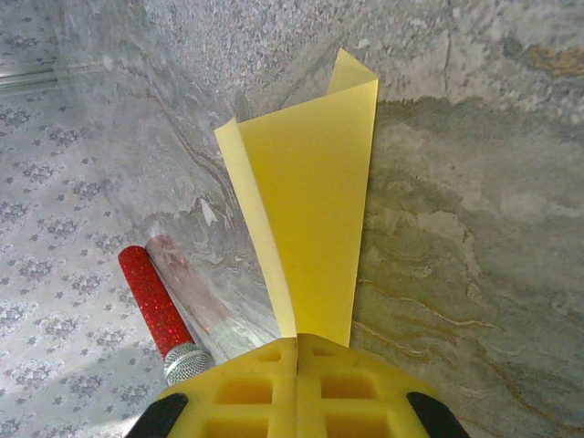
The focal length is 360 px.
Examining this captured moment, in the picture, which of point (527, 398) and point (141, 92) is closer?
point (527, 398)

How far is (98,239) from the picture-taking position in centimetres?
69.2

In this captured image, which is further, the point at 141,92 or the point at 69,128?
the point at 69,128

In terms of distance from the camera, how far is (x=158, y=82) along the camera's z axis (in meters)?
0.213

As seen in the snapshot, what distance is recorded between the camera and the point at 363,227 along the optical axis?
4.27 inches

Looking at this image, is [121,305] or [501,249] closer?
[501,249]

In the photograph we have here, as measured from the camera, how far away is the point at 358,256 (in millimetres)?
113

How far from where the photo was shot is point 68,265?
66.0 cm

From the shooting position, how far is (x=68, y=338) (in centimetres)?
64.0

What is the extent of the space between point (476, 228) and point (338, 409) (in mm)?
48

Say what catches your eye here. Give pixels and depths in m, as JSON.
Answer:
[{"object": "paper", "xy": [315, 210], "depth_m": 0.108}]

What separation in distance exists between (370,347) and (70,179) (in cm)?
73.4

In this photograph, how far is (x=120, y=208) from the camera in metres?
0.581

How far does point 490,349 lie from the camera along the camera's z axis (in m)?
0.086

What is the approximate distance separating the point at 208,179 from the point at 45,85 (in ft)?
2.280

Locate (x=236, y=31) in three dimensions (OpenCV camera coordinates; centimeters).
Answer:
(-2.0, -6.6, 12.5)

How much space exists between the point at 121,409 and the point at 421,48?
785 millimetres

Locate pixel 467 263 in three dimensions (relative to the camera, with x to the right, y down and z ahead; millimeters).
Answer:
(41, 10, 83)
